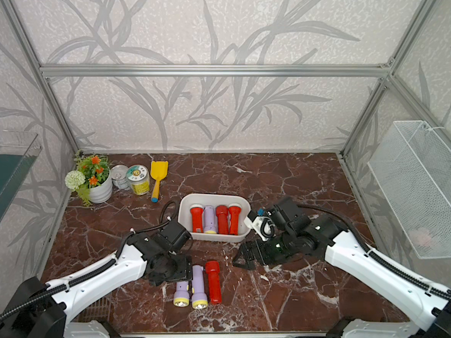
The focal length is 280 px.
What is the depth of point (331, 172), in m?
1.173
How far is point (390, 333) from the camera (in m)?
0.531
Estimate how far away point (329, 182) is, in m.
1.139
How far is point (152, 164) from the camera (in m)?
1.167
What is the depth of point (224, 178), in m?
1.148
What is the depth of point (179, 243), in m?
0.678
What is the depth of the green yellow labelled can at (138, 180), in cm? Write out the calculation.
Endpoints: (138, 164), (138, 195)
Actual size ~ 11.5 cm
Size in pixels = 195 - 164 = 31 px
Distance = focal length * actual size / size in pixels = 280 * 11.5 / 31 = 103.9 cm
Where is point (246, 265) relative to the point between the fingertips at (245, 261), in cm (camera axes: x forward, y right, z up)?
-8.7, -1.2, 1.7
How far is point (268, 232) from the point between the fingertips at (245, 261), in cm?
11.8
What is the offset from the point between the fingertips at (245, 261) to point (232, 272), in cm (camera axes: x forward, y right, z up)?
13.0, -2.3, -7.3
